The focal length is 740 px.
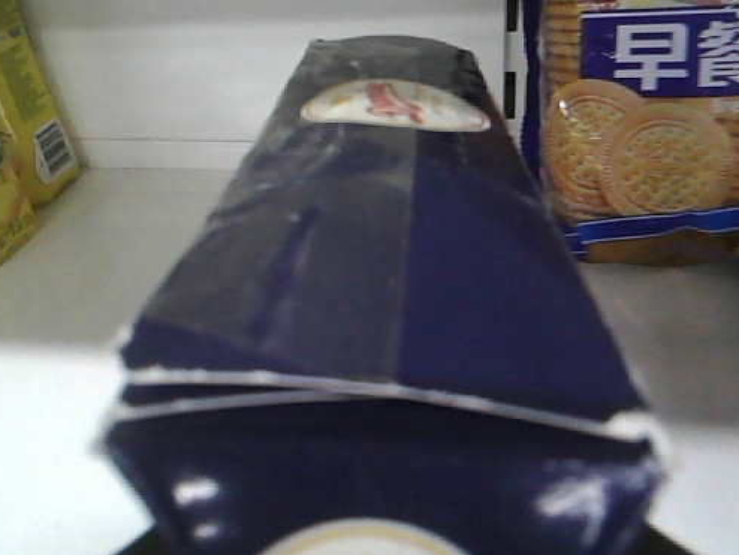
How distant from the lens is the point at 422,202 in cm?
8.6

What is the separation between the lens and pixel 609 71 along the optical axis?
0.977 ft

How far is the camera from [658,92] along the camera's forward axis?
292 mm

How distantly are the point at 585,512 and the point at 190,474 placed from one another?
0.037 metres

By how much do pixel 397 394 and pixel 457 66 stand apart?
0.105m

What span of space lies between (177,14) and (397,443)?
1.348 ft

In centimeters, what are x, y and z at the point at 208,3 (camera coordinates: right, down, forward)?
(-9.1, -15.5, 41.7)

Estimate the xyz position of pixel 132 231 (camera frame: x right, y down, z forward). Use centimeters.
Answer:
(-13.2, -2.6, 41.8)

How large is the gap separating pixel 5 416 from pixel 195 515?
0.268m

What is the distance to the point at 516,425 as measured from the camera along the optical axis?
0.072 meters

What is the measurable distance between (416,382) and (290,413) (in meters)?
0.012

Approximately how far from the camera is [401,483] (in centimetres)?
6.3

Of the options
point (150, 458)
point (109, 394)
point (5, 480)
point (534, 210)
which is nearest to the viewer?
point (150, 458)

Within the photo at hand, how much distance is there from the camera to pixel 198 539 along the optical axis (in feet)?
0.236

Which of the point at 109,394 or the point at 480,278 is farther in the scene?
the point at 109,394

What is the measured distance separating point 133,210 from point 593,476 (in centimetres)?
40.0

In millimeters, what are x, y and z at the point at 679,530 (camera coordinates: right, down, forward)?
(94, 77, 227)

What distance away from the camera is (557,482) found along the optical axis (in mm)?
69

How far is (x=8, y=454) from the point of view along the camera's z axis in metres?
0.285

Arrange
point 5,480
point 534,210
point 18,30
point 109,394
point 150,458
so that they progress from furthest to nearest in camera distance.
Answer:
point 18,30
point 109,394
point 5,480
point 534,210
point 150,458

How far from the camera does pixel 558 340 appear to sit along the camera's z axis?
68mm

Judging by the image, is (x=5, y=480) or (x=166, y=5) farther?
(x=166, y=5)

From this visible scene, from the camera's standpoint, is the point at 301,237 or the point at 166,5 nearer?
the point at 301,237
